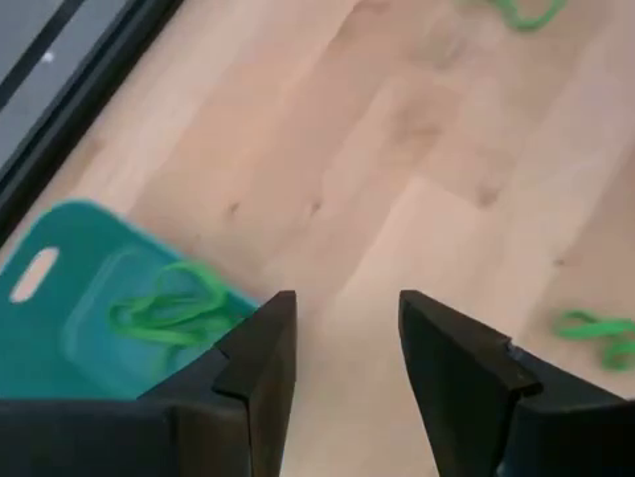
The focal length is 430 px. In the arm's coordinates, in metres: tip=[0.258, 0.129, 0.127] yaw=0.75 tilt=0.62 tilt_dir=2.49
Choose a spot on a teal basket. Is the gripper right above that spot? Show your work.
Teal basket: at (48, 351)
Where the gripper would land: (358, 339)
Gap right in the image ≈ -0.179 m
Gap up in the image ≈ -0.006 m
Image right, in the arm's axes = (cos(yaw), sin(yaw)) = (cos(0.75), sin(0.75)) = (0.732, 0.682)
Image up, in the arm's axes = (-sin(yaw), cos(yaw)) = (-0.682, 0.732)
Move = gap right × image right + gap up × image up = -0.179 × (0.732, 0.682) + (-0.006) × (-0.682, 0.732) = (-0.127, -0.126) m
New position = tip + move = (0.258, 0.129) + (-0.127, -0.126) = (0.131, 0.003) m
Length of the move = √((-0.127)² + (-0.126)²) = 0.179 m
Lined up (within 0.02 m)? 0.179 ≥ 0.02, so no
